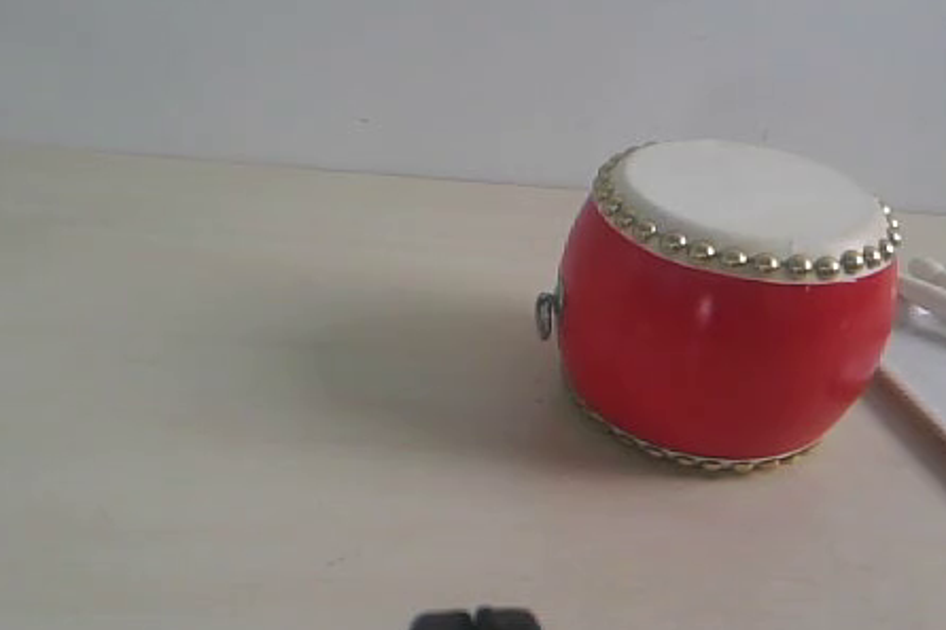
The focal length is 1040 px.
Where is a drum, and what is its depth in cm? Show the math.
Pixel: (717, 312)
Edge pixels: (572, 231), (873, 374)
Span in pixels = √((873 − 572)² + (374 − 231)²) = 333 px
Physical span ≈ 13.2 cm
Distance = focal length × physical span ÷ span in pixels = 1040 × 13.2 ÷ 333 = 41.2 cm
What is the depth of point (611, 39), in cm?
62.1
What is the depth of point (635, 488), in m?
0.425
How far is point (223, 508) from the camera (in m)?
0.394
